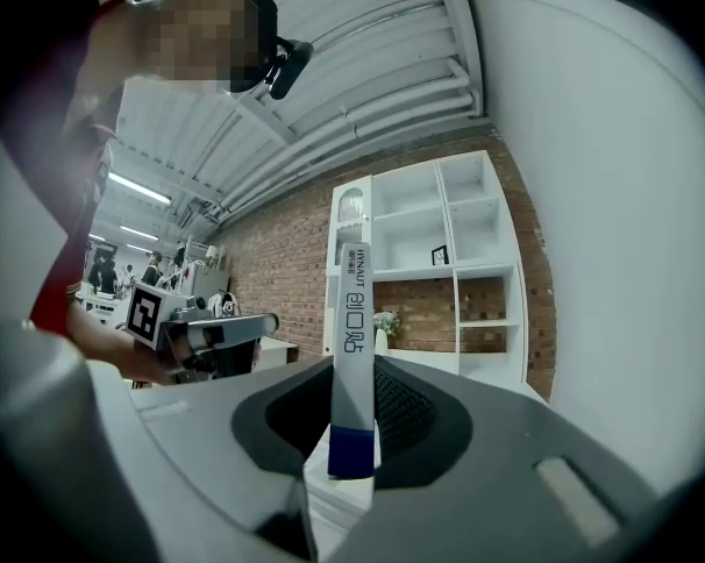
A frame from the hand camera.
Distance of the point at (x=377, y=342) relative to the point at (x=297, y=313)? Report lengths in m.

0.874 m

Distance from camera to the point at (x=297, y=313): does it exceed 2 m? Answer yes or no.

no

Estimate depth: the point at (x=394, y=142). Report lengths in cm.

135.2 cm

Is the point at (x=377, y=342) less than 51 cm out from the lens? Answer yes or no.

no

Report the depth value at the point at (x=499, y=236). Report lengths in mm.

741 mm

